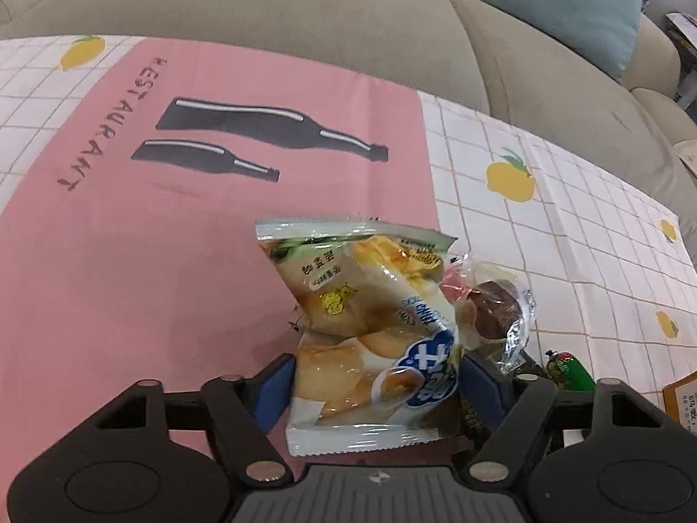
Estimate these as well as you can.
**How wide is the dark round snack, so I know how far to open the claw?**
3.1 centimetres.

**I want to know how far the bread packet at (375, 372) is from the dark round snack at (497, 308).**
10.3 centimetres.

